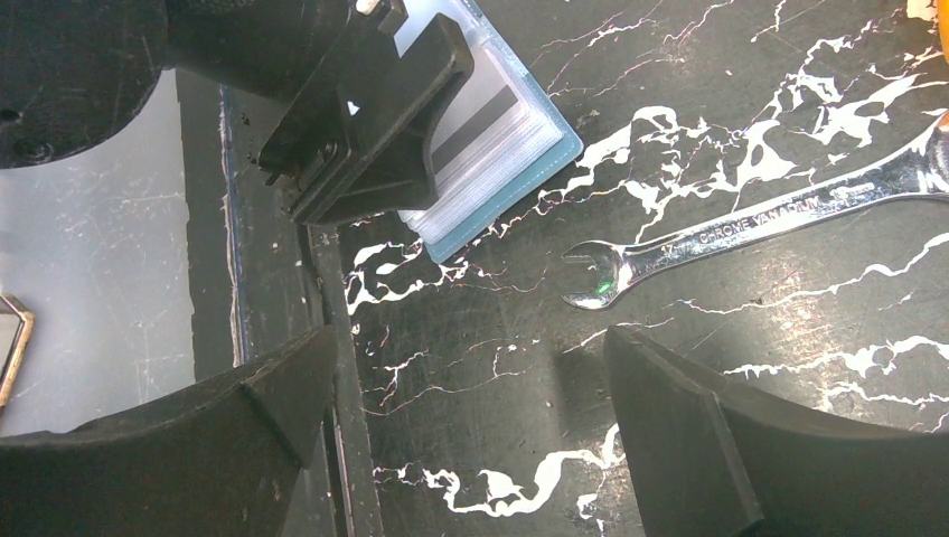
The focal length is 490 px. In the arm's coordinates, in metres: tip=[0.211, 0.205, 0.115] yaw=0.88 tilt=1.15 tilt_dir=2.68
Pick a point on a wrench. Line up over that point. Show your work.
Wrench: at (904, 176)
Spot straight below the gripper: (563, 351)
Error right in the image ≈ 0.141 m
Error up in the image ≈ 0.061 m
Image right, in the arm's axes = (cos(yaw), sin(yaw)) = (cos(0.88), sin(0.88)) = (0.637, 0.771)
Image up, in the arm's axes = (-sin(yaw), cos(yaw)) = (-0.771, 0.637)
Move = error right · image right + error up · image up = 0.141 · (0.637, 0.771) + 0.061 · (-0.771, 0.637) = (0.043, 0.148) m
New position = tip + move = (0.211, 0.205) + (0.043, 0.148) = (0.254, 0.353) m
Length of the move = √(0.043² + 0.148²) = 0.154 m
Lined up before moving (within 0.02 m)? 0.154 ≥ 0.02, so no
